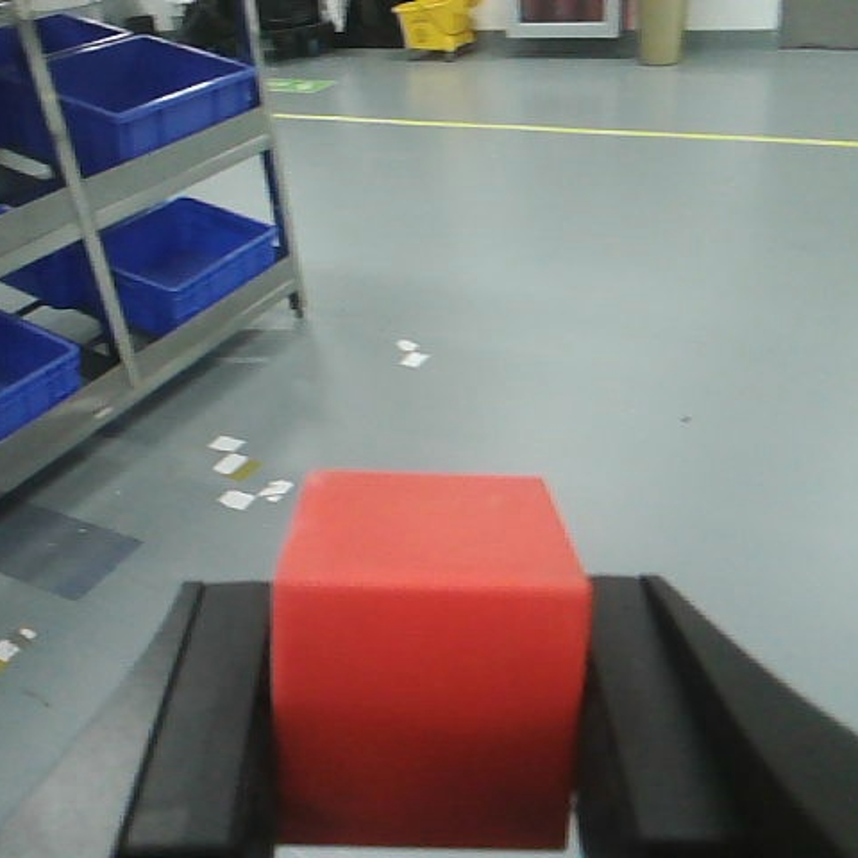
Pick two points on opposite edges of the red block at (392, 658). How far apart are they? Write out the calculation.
True size ≈ 3.6 cm
Edges: (272, 655), (582, 665)
Size in pixels = √((582 − 272)² + (665 − 655)²) = 310 px
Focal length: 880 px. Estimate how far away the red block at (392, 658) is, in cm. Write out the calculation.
Depth = focal length × true size ÷ size in pixels = 880 × 3.6 ÷ 310 = 10.2 cm
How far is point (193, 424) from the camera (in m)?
2.04
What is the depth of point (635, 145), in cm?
345.1
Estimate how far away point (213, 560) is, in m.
1.62
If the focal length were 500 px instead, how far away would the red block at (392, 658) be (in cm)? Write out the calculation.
Depth = focal length × true size ÷ size in pixels = 500 × 3.6 ÷ 310 = 5.8 cm
